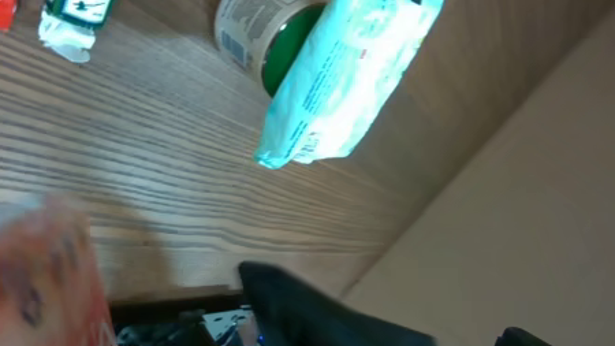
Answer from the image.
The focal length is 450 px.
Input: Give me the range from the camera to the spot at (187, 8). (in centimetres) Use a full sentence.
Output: Relative to the camera, the spot at (187, 8) sits at a depth of 27.1 centimetres.
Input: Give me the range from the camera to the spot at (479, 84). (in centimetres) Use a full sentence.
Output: Relative to the camera, the spot at (479, 84) sits at a depth of 64.6 centimetres.
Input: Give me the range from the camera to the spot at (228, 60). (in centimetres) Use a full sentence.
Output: Relative to the camera, the spot at (228, 60) sits at a depth of 31.8 centimetres.
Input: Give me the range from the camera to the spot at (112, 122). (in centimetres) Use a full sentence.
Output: Relative to the camera, the spot at (112, 122) sits at a depth of 28.4 centimetres.
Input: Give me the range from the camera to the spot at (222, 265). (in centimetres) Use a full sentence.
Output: Relative to the camera, the spot at (222, 265) sits at a depth of 50.8 centimetres.
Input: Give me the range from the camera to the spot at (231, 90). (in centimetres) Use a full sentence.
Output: Relative to the camera, the spot at (231, 90) sits at a depth of 33.9 centimetres.
